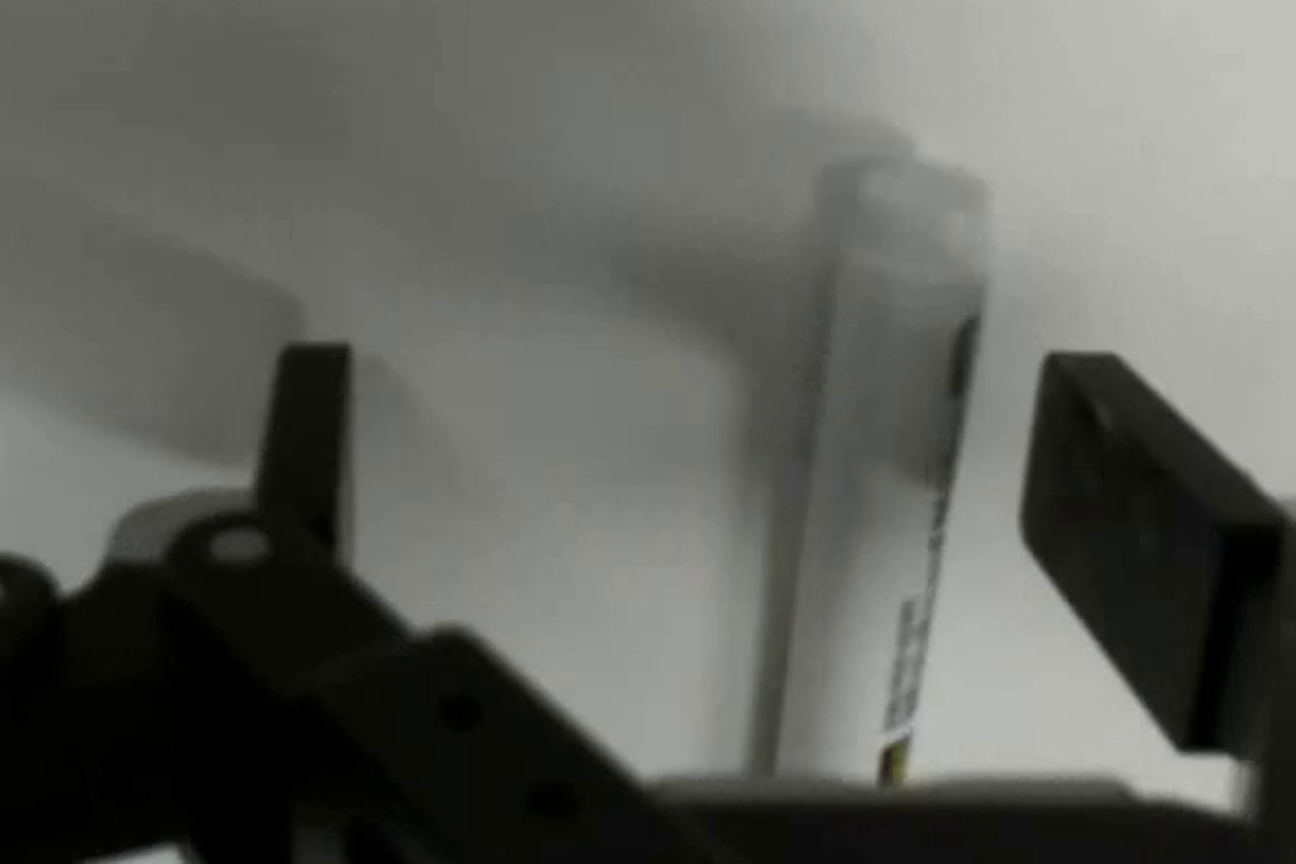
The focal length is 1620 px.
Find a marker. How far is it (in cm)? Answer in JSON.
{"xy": [882, 486], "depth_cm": 18.1}
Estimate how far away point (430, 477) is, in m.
0.182
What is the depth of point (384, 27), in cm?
15.7
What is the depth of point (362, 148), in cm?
16.2
